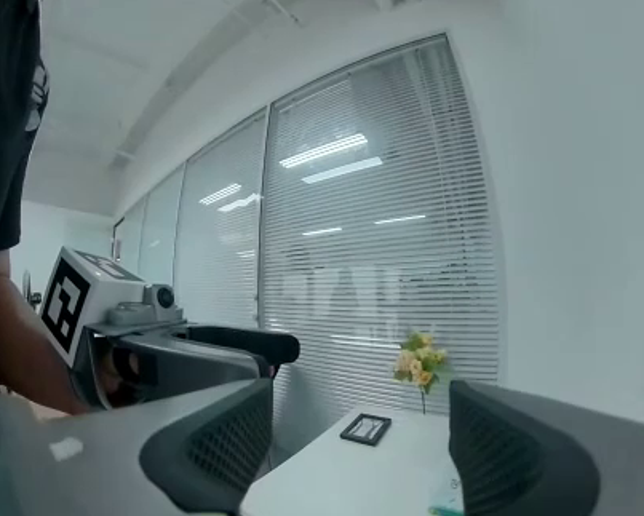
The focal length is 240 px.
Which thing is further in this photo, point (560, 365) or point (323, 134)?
point (323, 134)

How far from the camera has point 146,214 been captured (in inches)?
113.09

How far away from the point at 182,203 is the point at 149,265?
1.011 m

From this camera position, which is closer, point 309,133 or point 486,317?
point 486,317

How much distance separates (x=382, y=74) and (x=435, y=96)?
350mm

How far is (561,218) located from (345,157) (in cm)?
95.3

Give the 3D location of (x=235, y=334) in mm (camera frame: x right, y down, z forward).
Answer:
(-71, 61, 189)

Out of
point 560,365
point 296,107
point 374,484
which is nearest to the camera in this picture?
point 374,484

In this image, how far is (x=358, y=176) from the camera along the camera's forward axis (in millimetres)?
1081

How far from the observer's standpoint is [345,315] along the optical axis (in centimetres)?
104.3

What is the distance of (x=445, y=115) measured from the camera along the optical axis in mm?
872

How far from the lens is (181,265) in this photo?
2.028 metres

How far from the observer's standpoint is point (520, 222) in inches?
26.49

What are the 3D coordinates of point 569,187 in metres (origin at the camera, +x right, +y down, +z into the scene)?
(0.843, -0.257, 0.567)

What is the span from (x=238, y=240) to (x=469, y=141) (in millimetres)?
1370

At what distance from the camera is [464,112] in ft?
2.701

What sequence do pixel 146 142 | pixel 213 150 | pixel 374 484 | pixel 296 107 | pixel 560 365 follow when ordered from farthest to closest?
1. pixel 146 142
2. pixel 213 150
3. pixel 296 107
4. pixel 560 365
5. pixel 374 484

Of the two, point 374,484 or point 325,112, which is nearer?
point 374,484

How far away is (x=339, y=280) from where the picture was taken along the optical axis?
108.0 centimetres

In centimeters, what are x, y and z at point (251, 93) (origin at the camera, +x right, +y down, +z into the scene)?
(-58.3, -128.9, 170.8)

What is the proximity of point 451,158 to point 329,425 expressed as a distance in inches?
52.01

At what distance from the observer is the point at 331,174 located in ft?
3.841

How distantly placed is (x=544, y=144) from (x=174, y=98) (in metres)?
3.986
